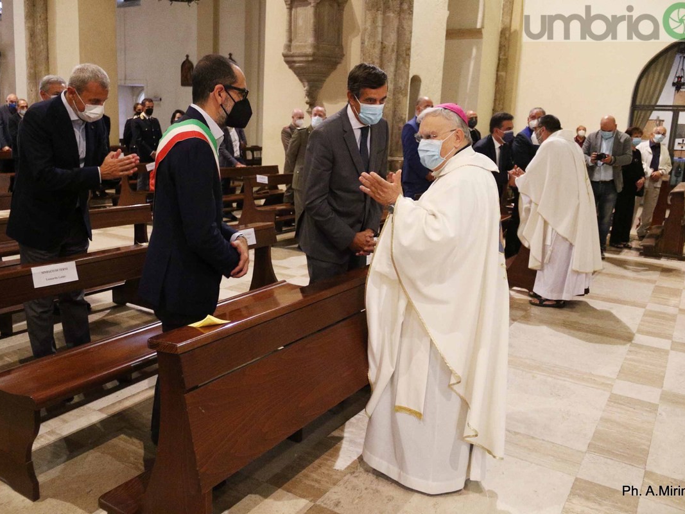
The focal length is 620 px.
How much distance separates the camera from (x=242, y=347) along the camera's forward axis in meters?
2.29

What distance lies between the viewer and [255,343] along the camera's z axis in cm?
236

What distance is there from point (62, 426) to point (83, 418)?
0.12 meters

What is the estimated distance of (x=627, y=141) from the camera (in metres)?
7.68

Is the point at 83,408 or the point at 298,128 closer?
the point at 83,408

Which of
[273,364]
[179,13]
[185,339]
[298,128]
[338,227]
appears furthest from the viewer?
[179,13]

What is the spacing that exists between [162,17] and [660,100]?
1291 centimetres

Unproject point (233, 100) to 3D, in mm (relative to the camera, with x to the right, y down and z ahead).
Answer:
(-451, -646, 2558)

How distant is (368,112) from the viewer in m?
3.19

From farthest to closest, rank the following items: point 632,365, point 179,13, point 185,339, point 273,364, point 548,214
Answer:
point 179,13, point 548,214, point 632,365, point 273,364, point 185,339

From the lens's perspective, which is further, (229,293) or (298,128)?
(298,128)

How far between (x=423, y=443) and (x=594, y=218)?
3632 millimetres

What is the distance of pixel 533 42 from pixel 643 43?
6.75 feet

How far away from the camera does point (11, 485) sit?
102 inches

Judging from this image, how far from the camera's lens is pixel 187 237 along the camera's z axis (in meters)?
2.37

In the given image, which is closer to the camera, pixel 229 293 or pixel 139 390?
pixel 139 390

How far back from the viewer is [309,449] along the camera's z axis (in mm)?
3013

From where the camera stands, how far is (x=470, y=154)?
100 inches

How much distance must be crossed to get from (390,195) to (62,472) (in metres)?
1.88

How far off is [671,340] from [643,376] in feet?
3.26

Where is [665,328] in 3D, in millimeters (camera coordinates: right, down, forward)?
(2730, 605, 5257)

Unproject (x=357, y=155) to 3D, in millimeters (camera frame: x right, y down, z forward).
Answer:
(80, -526, 3225)

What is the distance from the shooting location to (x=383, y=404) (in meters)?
2.65
